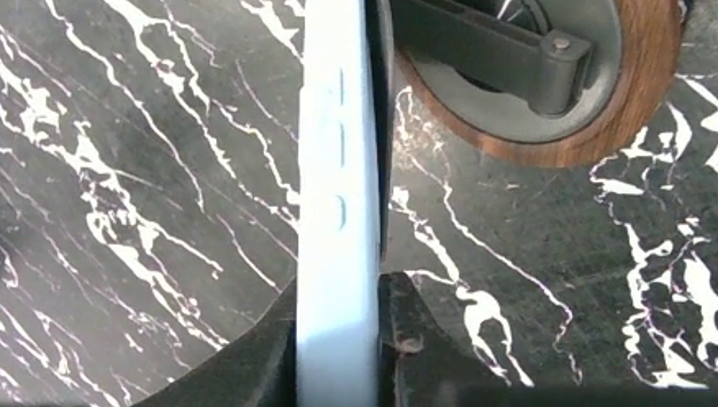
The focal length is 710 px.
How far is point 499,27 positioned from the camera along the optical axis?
181 millimetres

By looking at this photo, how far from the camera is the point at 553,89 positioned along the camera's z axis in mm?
178

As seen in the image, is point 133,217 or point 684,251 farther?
point 133,217

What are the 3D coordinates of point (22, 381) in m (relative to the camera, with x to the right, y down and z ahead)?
(-0.282, 0.149, 0.604)

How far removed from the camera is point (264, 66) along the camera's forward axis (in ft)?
0.89

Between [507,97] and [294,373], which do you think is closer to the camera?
[294,373]

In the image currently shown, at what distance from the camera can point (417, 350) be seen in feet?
0.32

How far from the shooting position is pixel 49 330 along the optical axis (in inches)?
20.31

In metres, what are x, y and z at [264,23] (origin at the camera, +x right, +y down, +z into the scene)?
(-0.034, -0.065, 0.260)

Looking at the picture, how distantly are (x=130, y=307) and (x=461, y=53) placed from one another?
313 mm

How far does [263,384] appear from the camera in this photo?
3.41 inches

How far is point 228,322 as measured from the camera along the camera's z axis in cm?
39.2

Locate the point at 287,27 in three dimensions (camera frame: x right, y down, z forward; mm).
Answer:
(-25, -63, 256)

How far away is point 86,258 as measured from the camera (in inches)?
16.81

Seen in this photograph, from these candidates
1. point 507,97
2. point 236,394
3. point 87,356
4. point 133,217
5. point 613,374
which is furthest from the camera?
point 87,356

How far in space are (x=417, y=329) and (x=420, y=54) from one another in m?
0.12

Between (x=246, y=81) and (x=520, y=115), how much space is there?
12.0 centimetres

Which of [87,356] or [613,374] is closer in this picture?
[613,374]

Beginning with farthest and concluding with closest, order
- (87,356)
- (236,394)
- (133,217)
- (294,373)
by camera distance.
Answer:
(87,356) → (133,217) → (294,373) → (236,394)

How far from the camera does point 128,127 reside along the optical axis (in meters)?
0.33

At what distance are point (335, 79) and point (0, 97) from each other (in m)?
0.31

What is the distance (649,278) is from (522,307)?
0.05m

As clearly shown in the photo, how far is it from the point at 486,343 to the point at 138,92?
18.7cm
